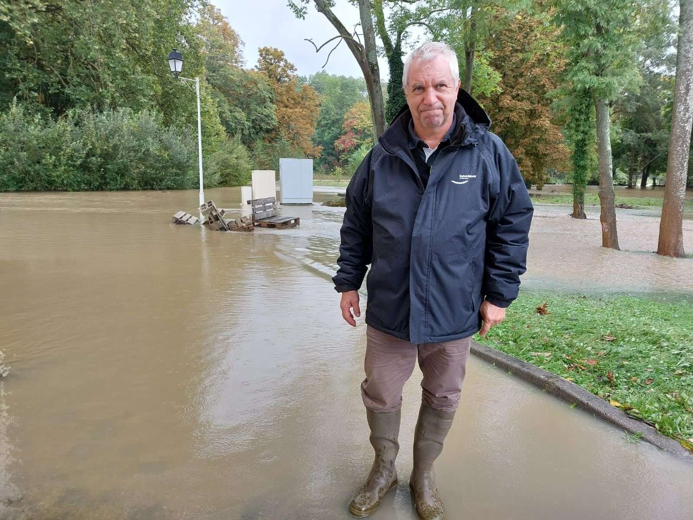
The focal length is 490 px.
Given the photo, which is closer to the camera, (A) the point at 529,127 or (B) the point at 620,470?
(B) the point at 620,470

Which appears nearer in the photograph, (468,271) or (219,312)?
(468,271)

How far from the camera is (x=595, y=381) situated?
3.71 m

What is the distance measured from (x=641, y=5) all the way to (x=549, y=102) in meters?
21.1

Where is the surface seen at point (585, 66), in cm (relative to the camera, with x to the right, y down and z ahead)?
(559, -452, 1143)

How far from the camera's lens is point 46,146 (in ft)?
73.4

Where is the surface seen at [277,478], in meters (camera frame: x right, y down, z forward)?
(-0.37, 1.17, 2.62)

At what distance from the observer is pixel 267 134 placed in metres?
49.7

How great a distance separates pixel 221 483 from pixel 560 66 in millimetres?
26586

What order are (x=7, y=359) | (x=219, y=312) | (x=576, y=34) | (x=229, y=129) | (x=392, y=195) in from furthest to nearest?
(x=229, y=129), (x=576, y=34), (x=219, y=312), (x=7, y=359), (x=392, y=195)

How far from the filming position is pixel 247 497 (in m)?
2.46

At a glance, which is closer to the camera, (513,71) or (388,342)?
(388,342)

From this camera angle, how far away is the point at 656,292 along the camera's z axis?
23.8 ft

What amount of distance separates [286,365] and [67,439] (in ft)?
5.50

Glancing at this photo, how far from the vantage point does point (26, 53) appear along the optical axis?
77.6 feet

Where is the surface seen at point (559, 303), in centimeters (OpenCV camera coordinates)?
(264, 54, 608)

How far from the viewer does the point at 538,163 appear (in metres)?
32.0

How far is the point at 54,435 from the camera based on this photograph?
2.96 meters

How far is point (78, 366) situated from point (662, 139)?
39.9 m

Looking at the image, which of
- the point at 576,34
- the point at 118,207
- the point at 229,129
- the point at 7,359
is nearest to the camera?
the point at 7,359

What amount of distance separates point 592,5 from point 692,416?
31.0 ft

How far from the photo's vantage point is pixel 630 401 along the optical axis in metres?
3.33

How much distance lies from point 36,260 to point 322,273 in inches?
184
